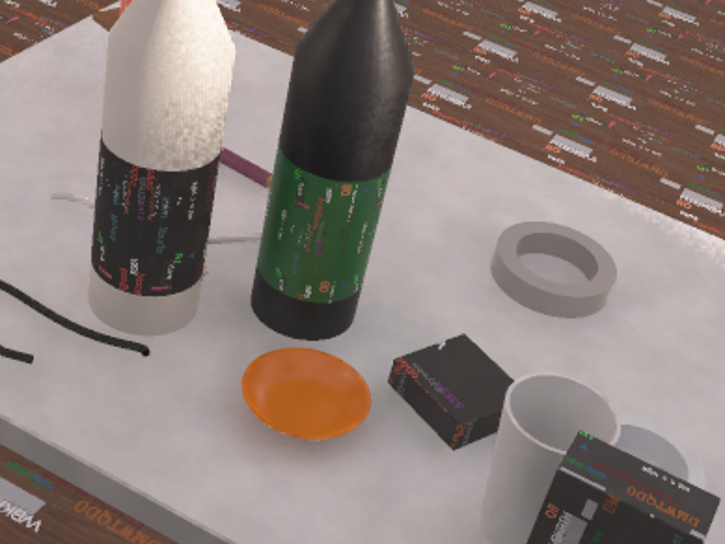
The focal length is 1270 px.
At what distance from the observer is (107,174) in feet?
3.013

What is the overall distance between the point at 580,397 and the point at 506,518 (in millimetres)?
97

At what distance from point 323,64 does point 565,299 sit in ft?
1.113

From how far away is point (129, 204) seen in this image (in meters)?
0.918

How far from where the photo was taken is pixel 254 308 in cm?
103.6

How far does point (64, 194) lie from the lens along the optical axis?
43.54 inches

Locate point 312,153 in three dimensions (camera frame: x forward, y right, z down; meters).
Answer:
(0.922, -0.036, -0.086)

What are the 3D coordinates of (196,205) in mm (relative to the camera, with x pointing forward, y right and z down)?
(933, -122, -49)

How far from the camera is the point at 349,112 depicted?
0.897 m

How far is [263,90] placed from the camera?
1327 mm

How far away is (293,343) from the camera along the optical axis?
1017 mm

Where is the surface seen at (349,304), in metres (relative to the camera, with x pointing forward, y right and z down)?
(1.021, -0.011, 0.026)

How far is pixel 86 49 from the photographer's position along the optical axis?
132.3 cm

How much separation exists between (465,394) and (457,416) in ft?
0.089

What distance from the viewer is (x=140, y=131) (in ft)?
2.887
